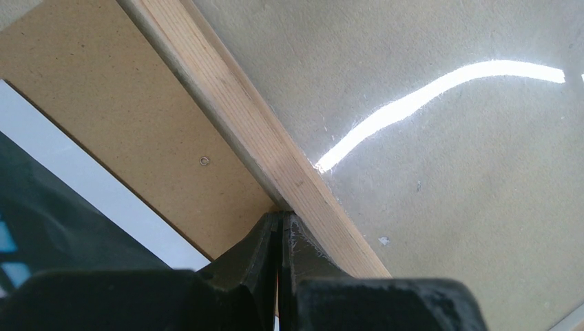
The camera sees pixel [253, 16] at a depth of 0.135 m.
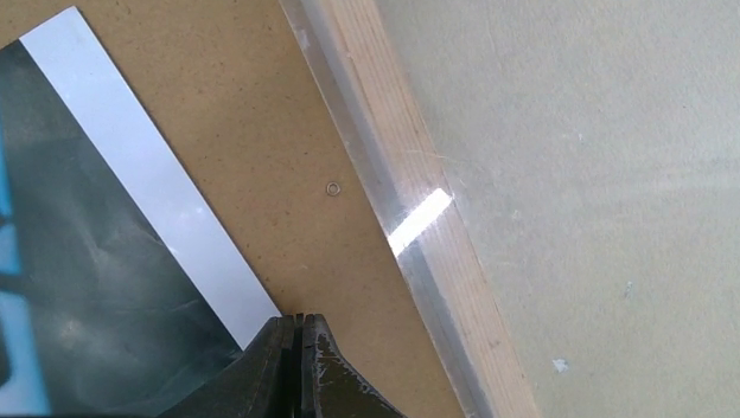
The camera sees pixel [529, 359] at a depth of 0.184 m.
